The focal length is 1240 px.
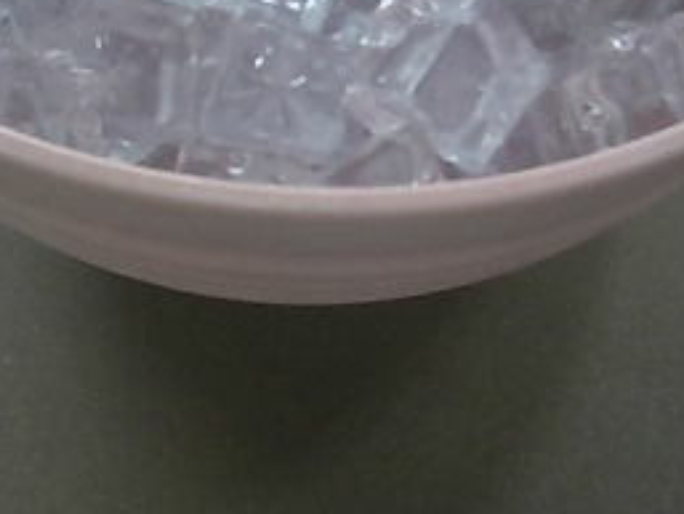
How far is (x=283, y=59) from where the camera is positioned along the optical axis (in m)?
0.180

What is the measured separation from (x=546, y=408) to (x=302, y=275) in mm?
89

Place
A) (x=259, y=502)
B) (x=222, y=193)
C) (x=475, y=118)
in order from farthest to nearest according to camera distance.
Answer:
1. (x=259, y=502)
2. (x=475, y=118)
3. (x=222, y=193)

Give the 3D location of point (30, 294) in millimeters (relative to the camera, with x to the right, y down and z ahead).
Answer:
(-59, 7, 235)

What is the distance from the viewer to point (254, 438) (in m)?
0.226

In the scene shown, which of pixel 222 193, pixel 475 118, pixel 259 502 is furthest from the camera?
pixel 259 502

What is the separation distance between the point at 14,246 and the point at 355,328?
2.67 inches

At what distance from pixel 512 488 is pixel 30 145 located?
0.122 metres

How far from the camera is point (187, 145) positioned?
173mm

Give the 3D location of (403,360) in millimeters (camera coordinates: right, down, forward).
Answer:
(11, 19, 234)

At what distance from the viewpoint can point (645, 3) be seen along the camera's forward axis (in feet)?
0.661

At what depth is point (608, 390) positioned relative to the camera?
235mm

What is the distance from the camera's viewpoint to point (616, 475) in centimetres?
22.8

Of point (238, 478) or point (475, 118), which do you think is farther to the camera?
point (238, 478)

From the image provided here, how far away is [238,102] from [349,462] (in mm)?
78

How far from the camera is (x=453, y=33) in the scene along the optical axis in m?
0.185

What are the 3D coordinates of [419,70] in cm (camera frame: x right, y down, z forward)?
(1.1, -2.8, 18.2)

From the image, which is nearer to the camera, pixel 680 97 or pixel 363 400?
pixel 680 97

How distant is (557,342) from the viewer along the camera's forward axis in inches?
9.38

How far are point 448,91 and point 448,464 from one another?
7.6cm

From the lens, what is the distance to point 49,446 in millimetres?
222

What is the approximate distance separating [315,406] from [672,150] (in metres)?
0.103
